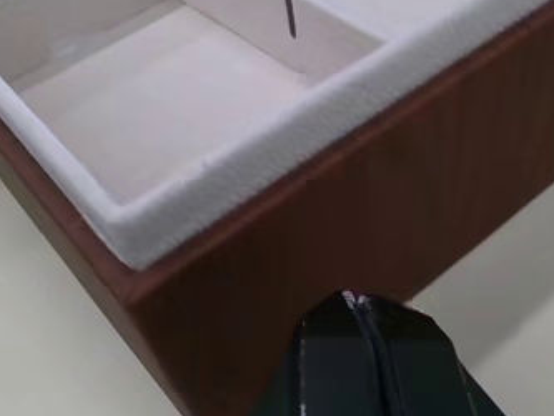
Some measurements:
depth to the surface at column 173, row 147: 17.3 centimeters
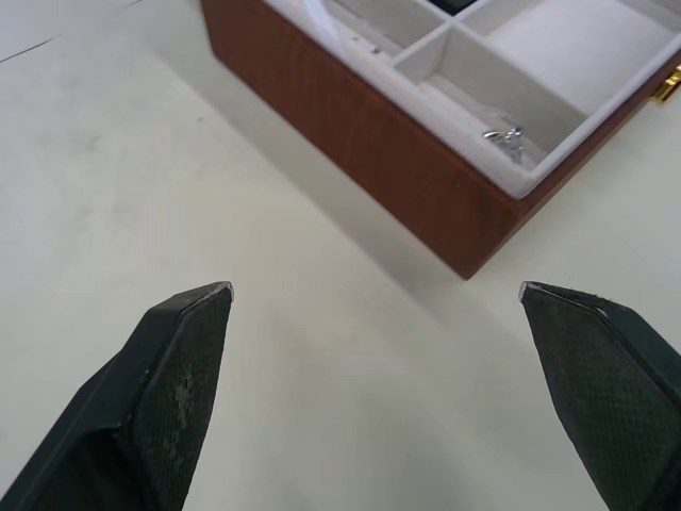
depth to the surface at column 151, row 42: 22.0 centimeters
